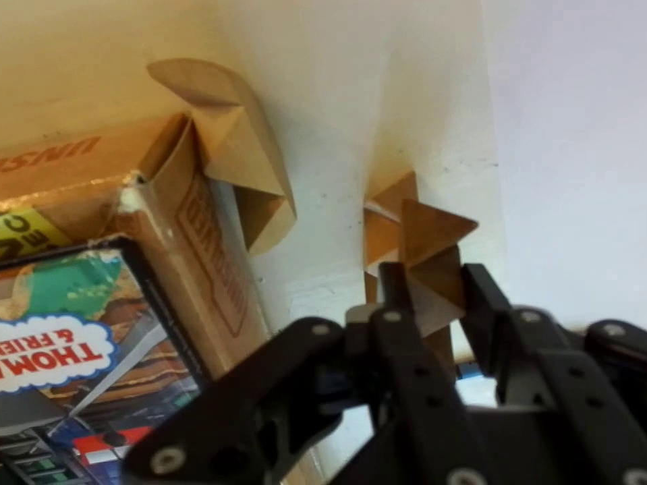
Prompt: Pick the nearer of pixel (507, 383) and the light brown wooden block at pixel (235, 138).
Response: pixel (507, 383)

Prompt: How far back is pixel (444, 243) relative to pixel (113, 294), as seen by the camera? A rough figure will do.
Response: 24 mm

Prompt: Between pixel (148, 390) and pixel (634, 310), which is nearer the lens?
Response: pixel (148, 390)

Prompt: the depth at the dark brown wooden block at pixel (436, 233)? A rough figure will do.
Response: 171 mm

